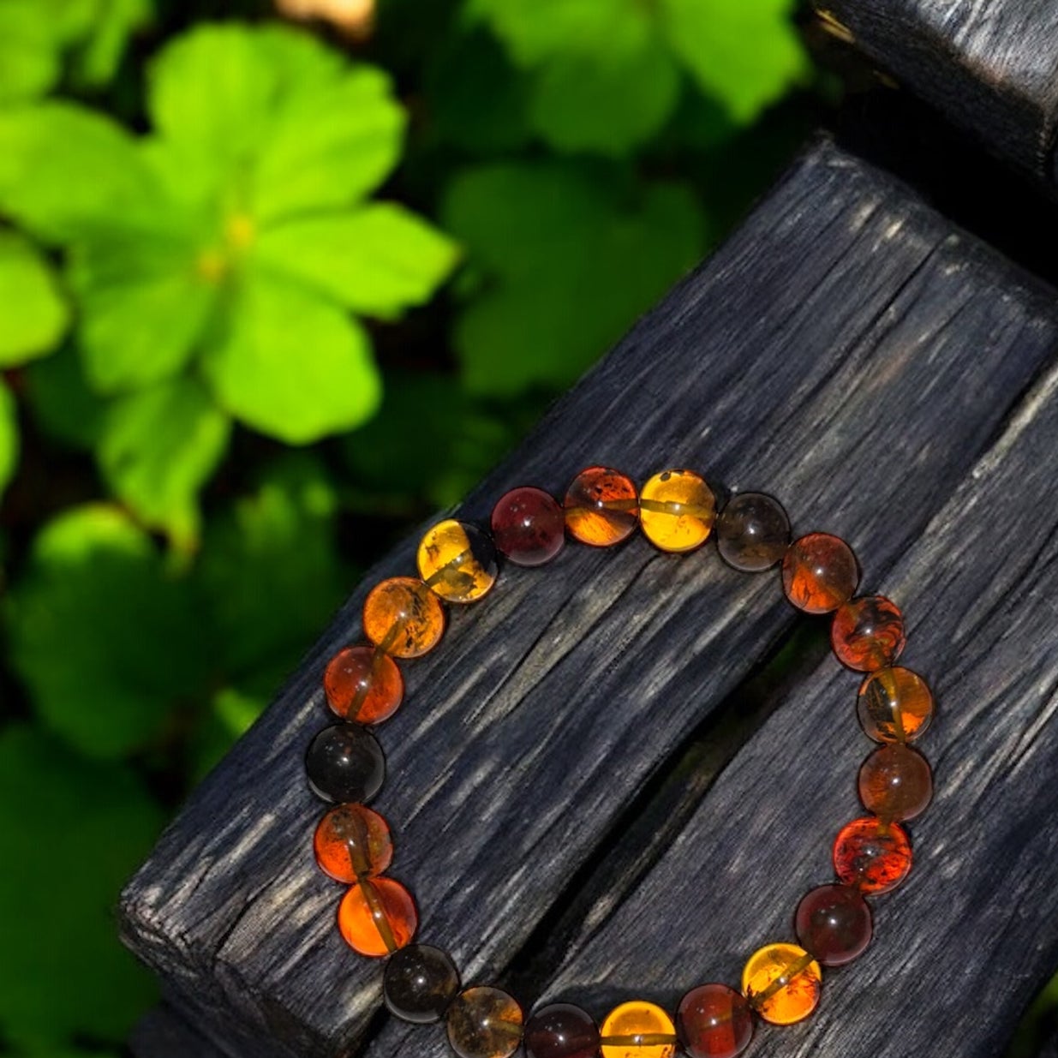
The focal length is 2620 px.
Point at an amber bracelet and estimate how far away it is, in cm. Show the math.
Pixel: (420, 633)
Endpoints: (365, 954), (855, 588)
Span in pixels = √((855 − 365)² + (954 − 588)²) = 612 px
Real span ≈ 7.0 cm
Depth = focal length × real span ÷ span in pixels = 2620 × 7.0 ÷ 612 = 30.0 cm
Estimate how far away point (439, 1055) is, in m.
0.296
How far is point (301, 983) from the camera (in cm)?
29.8
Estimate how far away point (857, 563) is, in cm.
30.8
